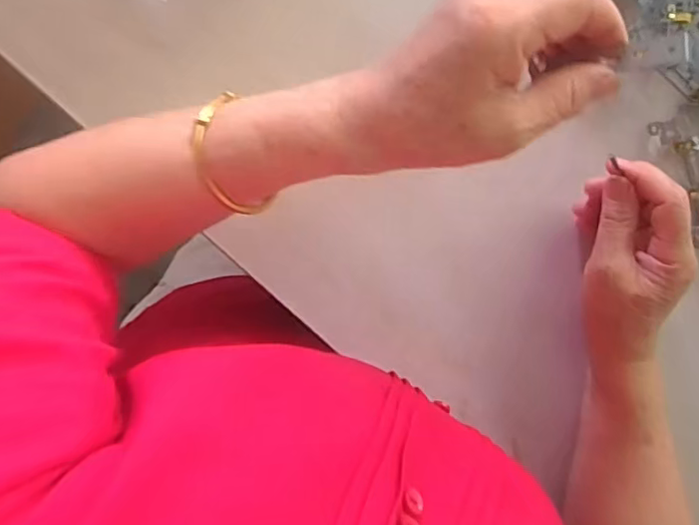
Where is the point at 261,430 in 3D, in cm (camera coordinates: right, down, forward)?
(-3.8, 7.5, 28.3)

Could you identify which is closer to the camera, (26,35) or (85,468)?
(85,468)

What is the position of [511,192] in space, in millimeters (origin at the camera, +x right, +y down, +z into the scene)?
(123, -53, 418)

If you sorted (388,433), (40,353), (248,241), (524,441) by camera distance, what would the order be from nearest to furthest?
(40,353) < (388,433) < (248,241) < (524,441)

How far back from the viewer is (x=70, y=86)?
410 millimetres

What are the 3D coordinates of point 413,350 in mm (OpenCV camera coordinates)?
(51, 65, 441)

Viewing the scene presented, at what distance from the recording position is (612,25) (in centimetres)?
23.9

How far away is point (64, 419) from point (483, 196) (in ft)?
0.968

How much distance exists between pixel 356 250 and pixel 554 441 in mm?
215

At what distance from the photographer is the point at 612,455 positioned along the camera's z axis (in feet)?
1.329

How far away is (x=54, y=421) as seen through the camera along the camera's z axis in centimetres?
23.8

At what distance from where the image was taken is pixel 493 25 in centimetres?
22.1

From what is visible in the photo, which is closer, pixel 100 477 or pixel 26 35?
pixel 100 477

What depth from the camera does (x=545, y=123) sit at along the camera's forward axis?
0.822 feet

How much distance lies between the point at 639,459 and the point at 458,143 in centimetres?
28.4

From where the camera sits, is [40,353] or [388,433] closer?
[40,353]

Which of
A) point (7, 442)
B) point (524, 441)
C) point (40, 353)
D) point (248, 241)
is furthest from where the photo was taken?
point (524, 441)

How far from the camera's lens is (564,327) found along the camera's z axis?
0.429m

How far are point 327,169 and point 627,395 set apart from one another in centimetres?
26.9

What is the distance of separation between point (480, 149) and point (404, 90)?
0.044 m

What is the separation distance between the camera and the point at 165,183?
30.6 cm

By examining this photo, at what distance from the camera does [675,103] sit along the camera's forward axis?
0.417 metres

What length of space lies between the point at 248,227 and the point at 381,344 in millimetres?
130
